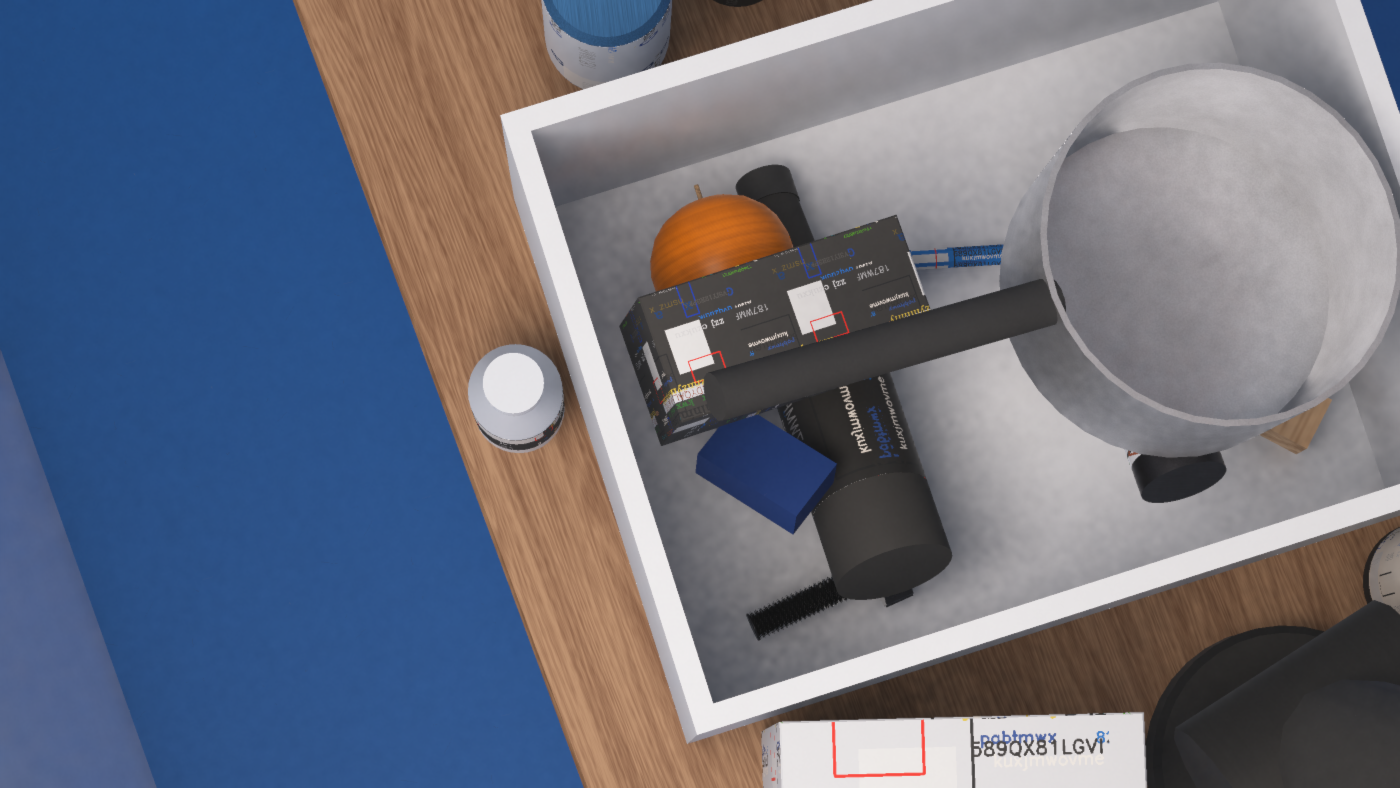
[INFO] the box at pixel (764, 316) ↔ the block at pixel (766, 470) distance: 0.09 meters.
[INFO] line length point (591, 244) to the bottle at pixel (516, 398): 0.14 meters.
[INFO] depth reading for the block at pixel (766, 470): 1.68 meters.
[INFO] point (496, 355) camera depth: 1.72 meters.
